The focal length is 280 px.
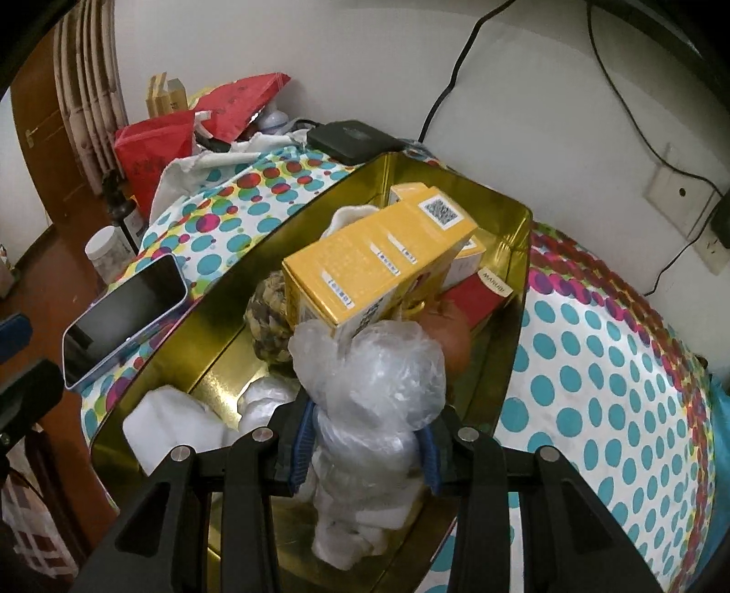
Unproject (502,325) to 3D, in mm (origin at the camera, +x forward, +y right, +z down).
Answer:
(168, 90, 11)

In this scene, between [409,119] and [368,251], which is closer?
[368,251]

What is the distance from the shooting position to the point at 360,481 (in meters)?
0.083

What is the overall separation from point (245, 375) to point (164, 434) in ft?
0.231

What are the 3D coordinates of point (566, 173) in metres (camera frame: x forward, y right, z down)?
(0.244, 0.244, -0.165)

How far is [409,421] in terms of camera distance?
0.078 m

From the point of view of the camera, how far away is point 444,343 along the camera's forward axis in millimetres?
117

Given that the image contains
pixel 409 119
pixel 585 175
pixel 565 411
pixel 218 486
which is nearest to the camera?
pixel 218 486

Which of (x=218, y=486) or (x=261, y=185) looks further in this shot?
(x=261, y=185)

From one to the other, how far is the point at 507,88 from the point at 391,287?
326mm

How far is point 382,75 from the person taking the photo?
30.2cm

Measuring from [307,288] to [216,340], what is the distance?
0.102 metres

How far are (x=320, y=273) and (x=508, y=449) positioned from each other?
84mm

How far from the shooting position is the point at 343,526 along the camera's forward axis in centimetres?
8.9

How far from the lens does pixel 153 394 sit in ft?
0.344

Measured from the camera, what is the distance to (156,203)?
284mm

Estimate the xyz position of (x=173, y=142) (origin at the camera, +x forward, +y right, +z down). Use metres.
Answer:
(0.256, -0.251, -0.220)

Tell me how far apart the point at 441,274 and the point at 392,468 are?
85mm

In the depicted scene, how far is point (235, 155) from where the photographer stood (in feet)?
0.997

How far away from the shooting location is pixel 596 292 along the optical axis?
0.764ft

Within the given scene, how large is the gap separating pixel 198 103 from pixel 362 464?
0.639m

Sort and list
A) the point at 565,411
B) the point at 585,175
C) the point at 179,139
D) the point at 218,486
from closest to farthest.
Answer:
the point at 218,486 → the point at 565,411 → the point at 585,175 → the point at 179,139

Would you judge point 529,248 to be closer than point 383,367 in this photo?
No
